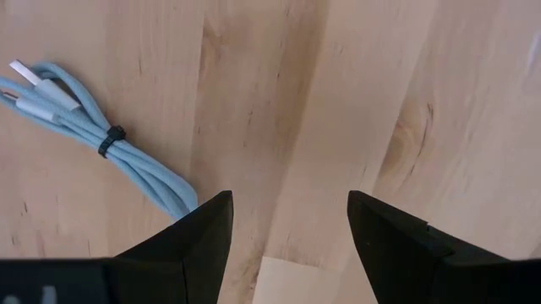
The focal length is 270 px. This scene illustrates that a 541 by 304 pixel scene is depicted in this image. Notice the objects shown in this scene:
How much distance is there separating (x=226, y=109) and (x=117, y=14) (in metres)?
0.063

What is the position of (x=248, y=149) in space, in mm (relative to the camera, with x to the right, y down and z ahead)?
(-10, -3, 135)

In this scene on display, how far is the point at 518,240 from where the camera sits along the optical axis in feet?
0.448

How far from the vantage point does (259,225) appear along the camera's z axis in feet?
0.492

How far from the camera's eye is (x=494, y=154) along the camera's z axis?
12.3 cm

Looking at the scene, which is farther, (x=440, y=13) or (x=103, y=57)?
(x=103, y=57)

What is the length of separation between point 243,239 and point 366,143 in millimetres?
84

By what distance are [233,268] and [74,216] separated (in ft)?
0.328

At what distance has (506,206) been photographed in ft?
0.430

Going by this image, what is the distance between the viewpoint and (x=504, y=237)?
13.7cm

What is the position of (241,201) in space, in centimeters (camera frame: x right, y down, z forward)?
(-1.5, 2.5, 14.6)

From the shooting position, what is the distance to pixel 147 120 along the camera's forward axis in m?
0.136

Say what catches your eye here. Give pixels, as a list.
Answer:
- pale blue-grey cable [93, 132]

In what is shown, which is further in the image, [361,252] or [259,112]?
[259,112]

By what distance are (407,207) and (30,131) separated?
201 mm

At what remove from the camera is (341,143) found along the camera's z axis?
0.422ft

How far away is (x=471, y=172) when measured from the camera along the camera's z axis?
0.418 feet

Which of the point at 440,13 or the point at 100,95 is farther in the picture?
the point at 100,95
